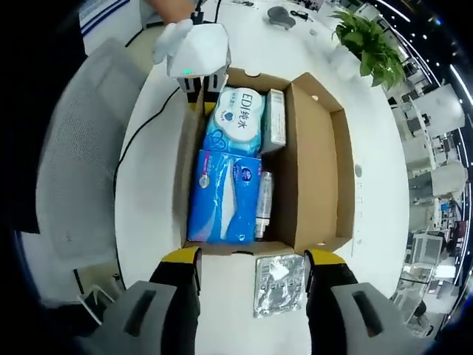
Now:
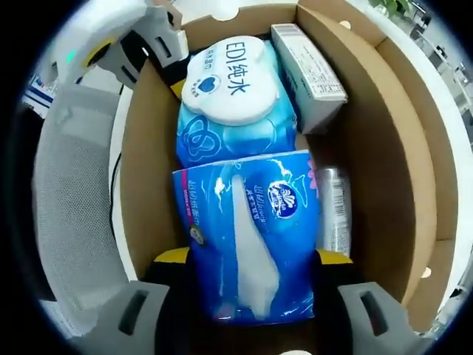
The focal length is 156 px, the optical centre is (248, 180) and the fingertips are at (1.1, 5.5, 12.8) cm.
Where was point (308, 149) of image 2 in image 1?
[261, 159]
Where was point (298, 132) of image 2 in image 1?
[259, 151]
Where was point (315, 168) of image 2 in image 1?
[261, 170]
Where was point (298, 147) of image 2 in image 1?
[257, 157]
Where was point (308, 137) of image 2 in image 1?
[262, 155]
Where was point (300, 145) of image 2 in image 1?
[257, 157]
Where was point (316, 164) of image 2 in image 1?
[262, 168]
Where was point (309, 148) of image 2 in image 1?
[261, 159]
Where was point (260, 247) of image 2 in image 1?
[232, 190]
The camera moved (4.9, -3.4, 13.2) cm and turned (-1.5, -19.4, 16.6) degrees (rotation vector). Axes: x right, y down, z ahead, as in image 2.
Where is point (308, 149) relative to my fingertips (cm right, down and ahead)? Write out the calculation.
In image 1: (261, 159)
Lens distortion: small
Without the rotation = (261, 159) rotated by (1.5, 19.4, -16.6) degrees = (309, 142)
Disparity in y = 142 - 149 = -7 px, too small to triangulate
Depth ~ 13.8 cm
Right of the camera ~ 5.7 cm
Down from the camera ~ -3.0 cm
From the fingertips = (right, down, depth) - fingertips = (5.7, -3.0, 13.8) - (1.1, 5.5, 12.8) = (4.6, -8.5, 1.0) cm
Between the fingers? no
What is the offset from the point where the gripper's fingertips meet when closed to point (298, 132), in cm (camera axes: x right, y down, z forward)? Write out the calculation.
In image 1: (259, 151)
Lens distortion: small
Without the rotation = (259, 151) rotated by (1.5, 19.4, -16.6) degrees = (304, 134)
Disparity in x = 304 - 298 = 6 px, too small to triangulate
Depth ~ 13.9 cm
Right of the camera ~ 4.9 cm
Down from the camera ~ -4.7 cm
From the fingertips = (right, down, depth) - fingertips = (4.9, -4.7, 13.9) - (1.1, 5.5, 12.8) = (3.8, -10.2, 1.1) cm
Between the fingers? no
